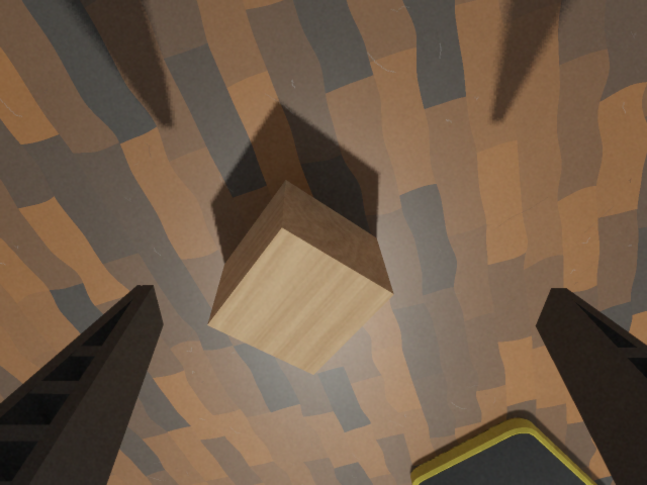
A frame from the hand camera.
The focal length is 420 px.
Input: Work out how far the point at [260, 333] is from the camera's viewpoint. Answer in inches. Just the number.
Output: 5.1
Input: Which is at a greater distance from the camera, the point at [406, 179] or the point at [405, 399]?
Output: point at [405, 399]
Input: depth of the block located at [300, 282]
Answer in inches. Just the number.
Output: 4.7
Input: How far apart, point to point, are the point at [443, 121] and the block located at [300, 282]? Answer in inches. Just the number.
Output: 2.6
